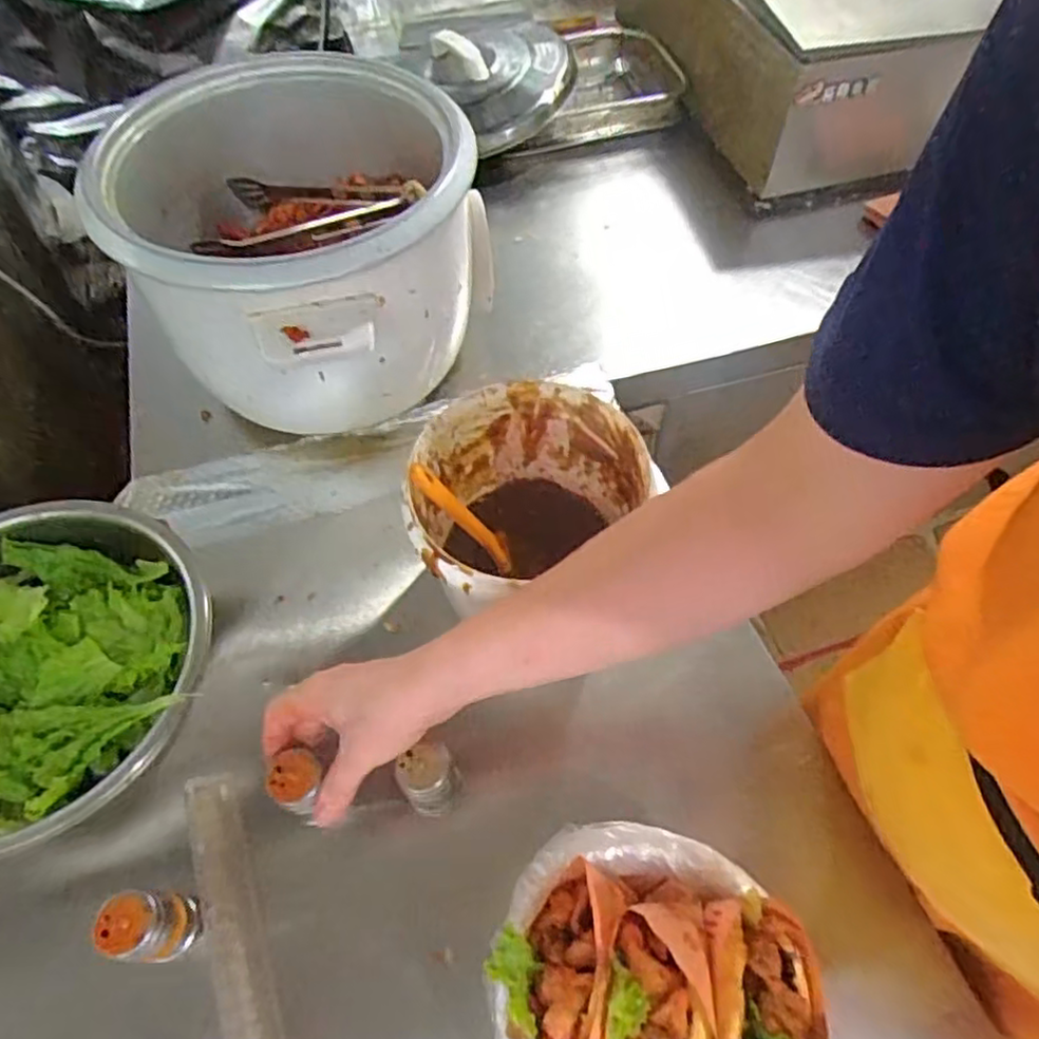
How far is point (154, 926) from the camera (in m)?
0.463
